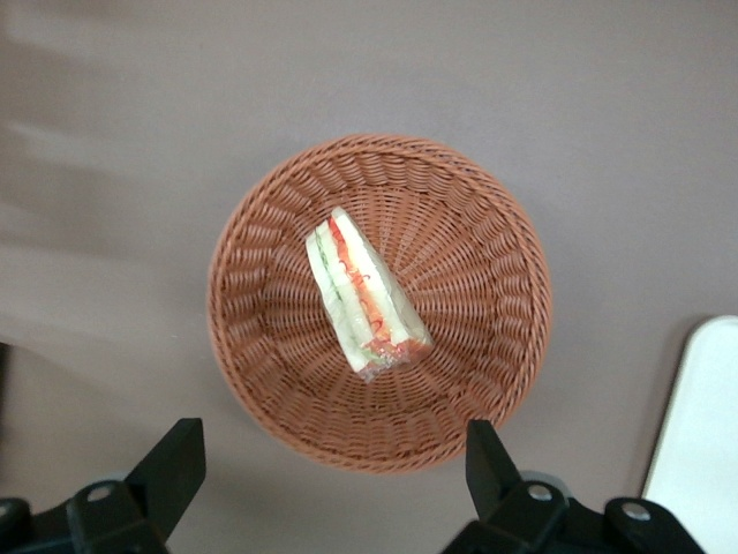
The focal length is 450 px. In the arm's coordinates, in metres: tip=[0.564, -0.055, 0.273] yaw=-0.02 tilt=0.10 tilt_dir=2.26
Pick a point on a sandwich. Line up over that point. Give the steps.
Sandwich: at (381, 329)
Spot straight below the gripper: (368, 339)
Error right in the picture ≈ 0.009 m
Error up in the picture ≈ 0.006 m
Picture right, in the arm's axes = (cos(yaw), sin(yaw)) = (cos(-0.02), sin(-0.02)) = (1.000, -0.020)
Picture up, in the arm's axes = (-sin(yaw), cos(yaw)) = (0.020, 1.000)
Move = error right × picture right + error up × picture up = 0.009 × (1.000, -0.020) + 0.006 × (0.020, 1.000) = (0.009, 0.006) m
Target = tip + move = (0.564, -0.055) + (0.009, 0.006) = (0.573, -0.049) m
Distance to move = √(0.009² + 0.006²) = 0.011 m
Lined up already (within 0.02 m)? 0.011 < 0.02, so yes
